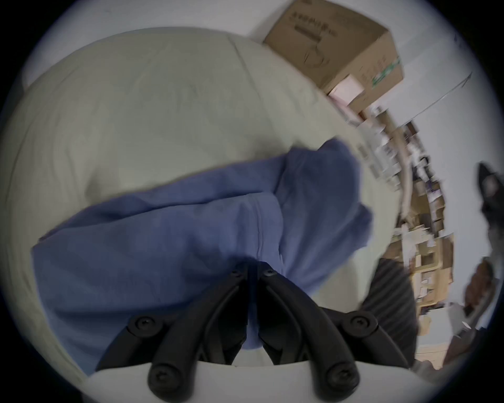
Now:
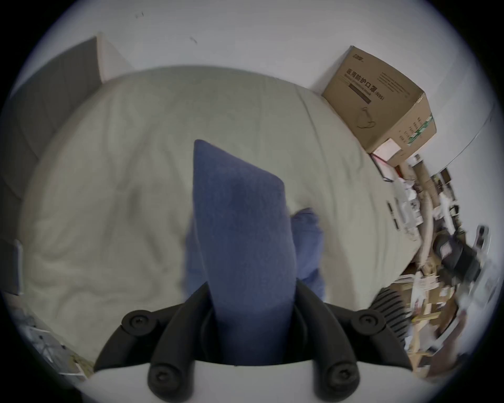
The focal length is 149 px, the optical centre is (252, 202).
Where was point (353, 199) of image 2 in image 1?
[310, 138]
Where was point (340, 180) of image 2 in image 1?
[284, 113]
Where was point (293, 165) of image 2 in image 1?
[198, 97]
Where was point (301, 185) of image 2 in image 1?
[209, 120]
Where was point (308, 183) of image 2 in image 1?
[224, 116]
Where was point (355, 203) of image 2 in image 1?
[313, 143]
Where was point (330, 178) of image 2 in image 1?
[267, 110]
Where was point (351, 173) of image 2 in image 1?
[303, 108]
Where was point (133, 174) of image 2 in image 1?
out of view
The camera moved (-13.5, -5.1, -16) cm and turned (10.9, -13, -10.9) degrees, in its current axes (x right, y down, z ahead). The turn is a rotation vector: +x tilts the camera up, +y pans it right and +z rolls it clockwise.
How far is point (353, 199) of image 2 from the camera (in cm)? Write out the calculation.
Match in image 1: (310, 138)
Lens distortion: too large to triangulate
Depth ≈ 46.6 cm
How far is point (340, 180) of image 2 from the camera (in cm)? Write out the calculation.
Match in image 1: (284, 113)
Lens distortion: too large to triangulate
Depth ≈ 48.3 cm
